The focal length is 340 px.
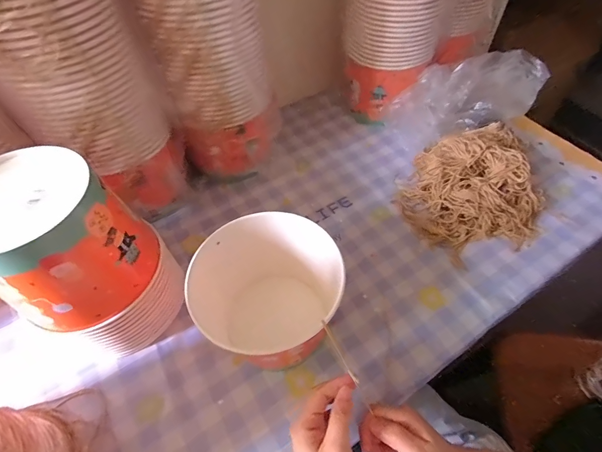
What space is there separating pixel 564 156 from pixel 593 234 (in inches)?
7.43

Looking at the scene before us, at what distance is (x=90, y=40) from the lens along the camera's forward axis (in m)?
0.358

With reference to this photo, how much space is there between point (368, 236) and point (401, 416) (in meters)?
0.268

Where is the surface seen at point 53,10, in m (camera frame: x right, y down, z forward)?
(-0.222, -0.195, 0.319)

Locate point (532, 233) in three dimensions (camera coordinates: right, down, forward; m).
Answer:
(0.376, 0.012, 0.530)

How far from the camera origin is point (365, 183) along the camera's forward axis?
61.4 cm

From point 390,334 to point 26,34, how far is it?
501 mm

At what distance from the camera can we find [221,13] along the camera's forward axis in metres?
0.383

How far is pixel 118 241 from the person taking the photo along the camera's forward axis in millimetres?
358

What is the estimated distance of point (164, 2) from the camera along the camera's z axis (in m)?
0.373

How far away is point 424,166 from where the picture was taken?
589 millimetres

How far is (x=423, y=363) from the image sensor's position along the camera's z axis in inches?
16.80

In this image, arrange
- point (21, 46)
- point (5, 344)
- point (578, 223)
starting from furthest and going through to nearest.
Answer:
point (578, 223) → point (5, 344) → point (21, 46)

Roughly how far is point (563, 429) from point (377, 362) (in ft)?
1.756

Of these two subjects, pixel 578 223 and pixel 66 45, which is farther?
pixel 578 223

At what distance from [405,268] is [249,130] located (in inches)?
12.31

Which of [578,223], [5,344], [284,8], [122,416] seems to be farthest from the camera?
[284,8]

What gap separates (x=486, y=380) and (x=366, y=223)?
498 millimetres

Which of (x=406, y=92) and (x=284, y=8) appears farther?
(x=284, y=8)

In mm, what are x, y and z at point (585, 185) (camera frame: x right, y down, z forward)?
(520, -73, 594)

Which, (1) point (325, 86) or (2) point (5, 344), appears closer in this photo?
(2) point (5, 344)

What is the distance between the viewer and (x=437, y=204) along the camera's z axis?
543mm

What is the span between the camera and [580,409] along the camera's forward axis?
25.43 inches
